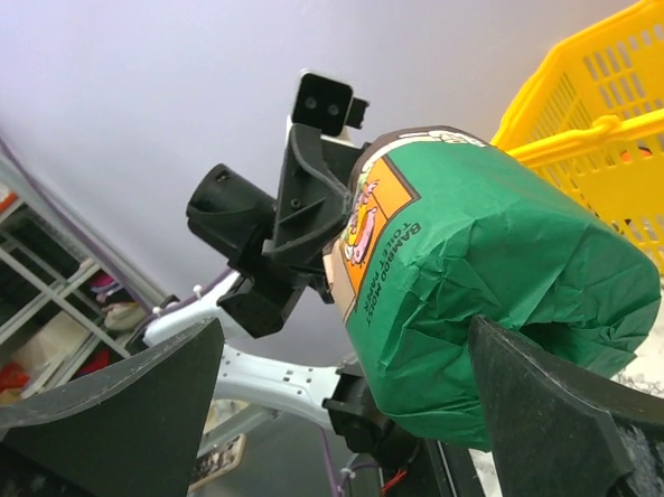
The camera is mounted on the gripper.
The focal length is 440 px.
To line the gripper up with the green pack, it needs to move 1.3 inches to the right.
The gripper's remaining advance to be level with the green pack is 0.4 inches.
